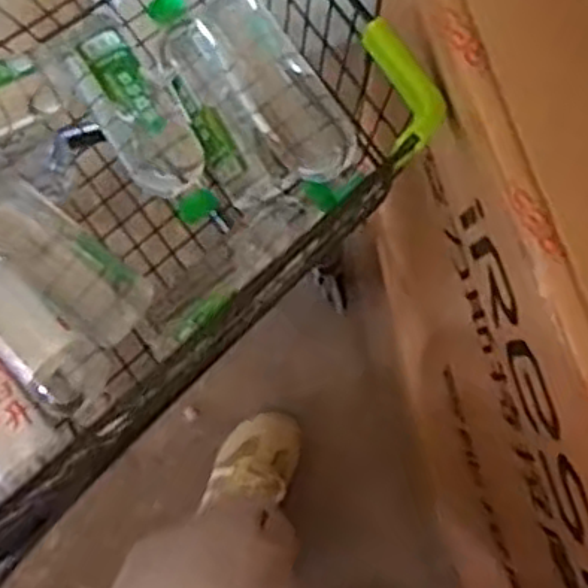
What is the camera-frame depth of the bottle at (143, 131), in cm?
79.5
